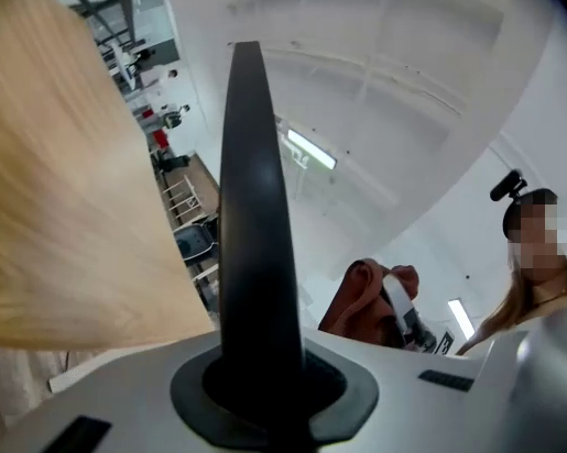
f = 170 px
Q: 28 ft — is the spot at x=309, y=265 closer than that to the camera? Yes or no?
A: yes
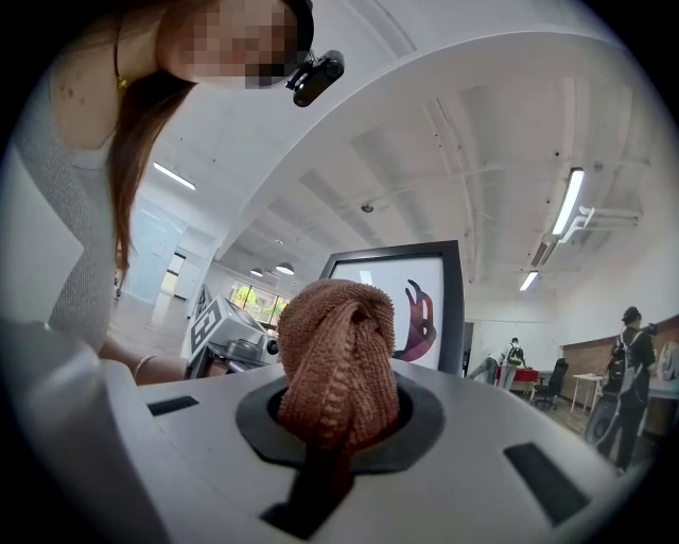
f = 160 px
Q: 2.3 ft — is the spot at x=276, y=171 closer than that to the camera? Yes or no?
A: no
